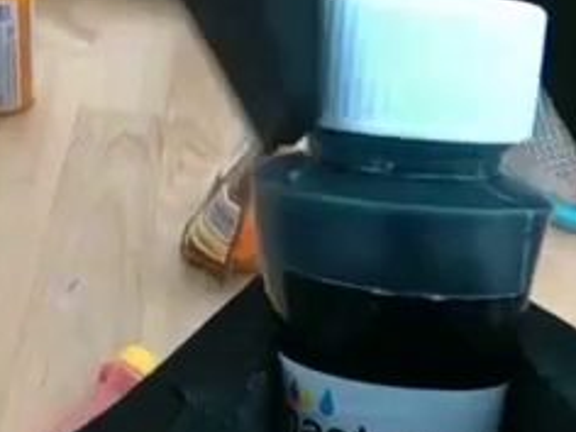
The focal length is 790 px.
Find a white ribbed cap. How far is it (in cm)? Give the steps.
Location: (433, 54)
Edge pixels: (324, 58), (540, 72)
Span in the image = √((540 − 324)² + (72 − 58)²) = 216 px
Actual span ≈ 2.2 cm
Depth = focal length × actual span / span in the image = 790 × 2.2 / 216 = 8.0 cm
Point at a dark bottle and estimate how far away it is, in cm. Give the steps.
Location: (399, 225)
Edge pixels: (269, 295), (525, 295)
Span in the image = 525 − 269 = 256 px
Actual span ≈ 2.6 cm
Depth = focal length × actual span / span in the image = 790 × 2.6 / 256 = 8.0 cm
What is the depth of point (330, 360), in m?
0.078
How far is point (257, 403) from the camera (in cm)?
7.1
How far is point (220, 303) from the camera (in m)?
0.343
